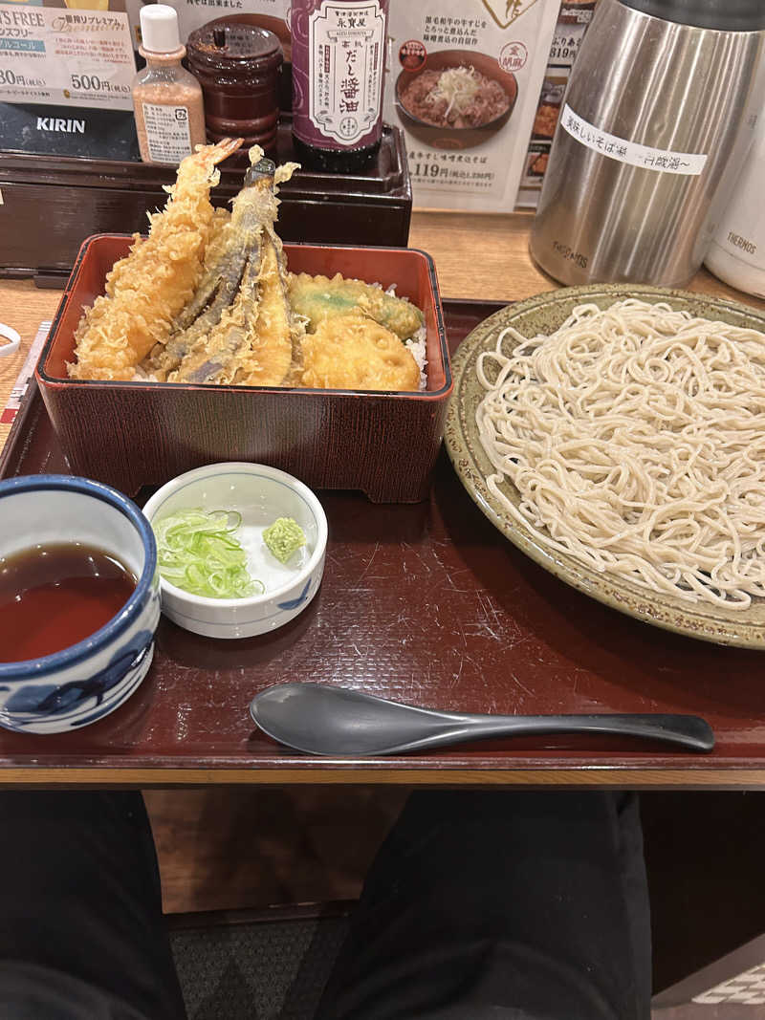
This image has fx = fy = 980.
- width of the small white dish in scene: 7.4cm.
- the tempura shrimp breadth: 3.7cm.
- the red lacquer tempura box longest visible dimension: 17.9cm.
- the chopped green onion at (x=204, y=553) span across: 4.0cm.
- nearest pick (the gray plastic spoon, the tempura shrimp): The gray plastic spoon.
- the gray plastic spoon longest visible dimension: 17.9cm.
